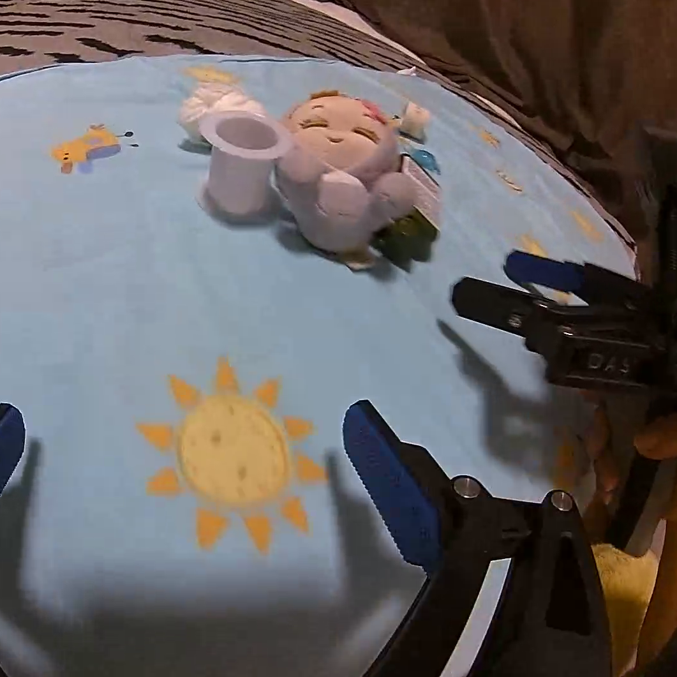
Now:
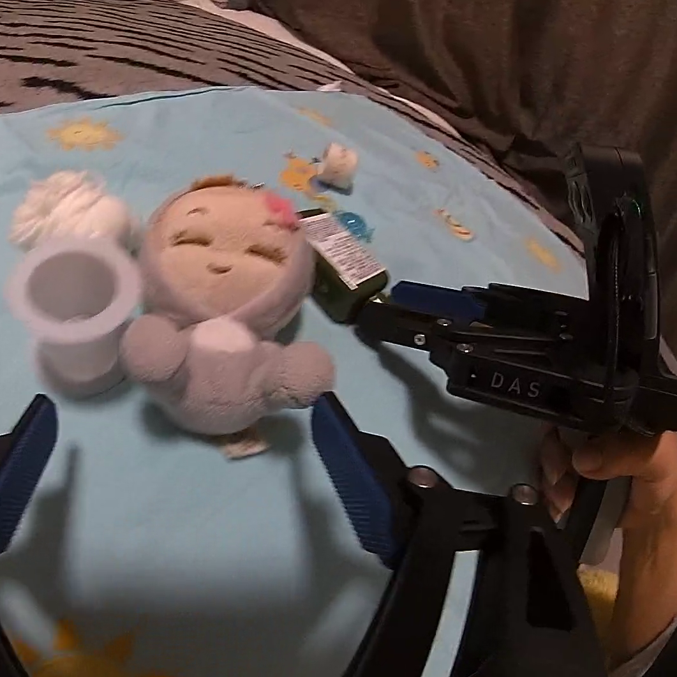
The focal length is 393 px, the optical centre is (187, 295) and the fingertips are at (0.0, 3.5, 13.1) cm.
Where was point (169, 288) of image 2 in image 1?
[301, 149]
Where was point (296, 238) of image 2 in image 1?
[384, 129]
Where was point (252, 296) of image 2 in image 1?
[358, 158]
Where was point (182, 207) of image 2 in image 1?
[307, 106]
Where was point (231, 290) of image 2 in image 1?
[343, 152]
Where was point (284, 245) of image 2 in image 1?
[377, 131]
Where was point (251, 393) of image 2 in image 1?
[364, 207]
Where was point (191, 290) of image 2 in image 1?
[316, 151]
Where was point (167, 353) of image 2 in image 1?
[310, 166]
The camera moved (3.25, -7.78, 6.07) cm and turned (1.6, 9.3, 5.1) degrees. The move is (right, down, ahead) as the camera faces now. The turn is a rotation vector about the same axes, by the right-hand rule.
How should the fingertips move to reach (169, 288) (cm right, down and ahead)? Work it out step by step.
In image 1: (301, 149)
Lens distortion: too large to triangulate
Depth by eye ~ 15.1 cm
Right of the camera = (x - centre x) * depth / focal length = (169 - 187) * 15.1 / 393 = -0.7 cm
Down from the camera = (y - centre y) * depth / focal length = (288 - 295) * 15.1 / 393 = -0.3 cm
From the fingertips = (right, down, depth) - fingertips = (-0.7, -0.3, 15.1) - (0.0, 3.5, 13.1) = (-0.7, -3.8, 2.0) cm
Would closing now pinch that exact spot? no
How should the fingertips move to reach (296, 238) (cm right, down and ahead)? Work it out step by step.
In image 1: (384, 129)
Lens distortion: too large to triangulate
Depth by eye ~ 15.7 cm
Right of the camera = (x - centre x) * depth / focal length = (296 - 187) * 15.7 / 393 = 4.4 cm
Down from the camera = (y - centre y) * depth / focal length = (238 - 295) * 15.7 / 393 = -2.3 cm
From the fingertips = (right, down, depth) - fingertips = (4.4, -2.3, 15.7) - (0.0, 3.5, 13.1) = (4.4, -5.8, 2.6) cm
Would closing now pinch that exact spot? no
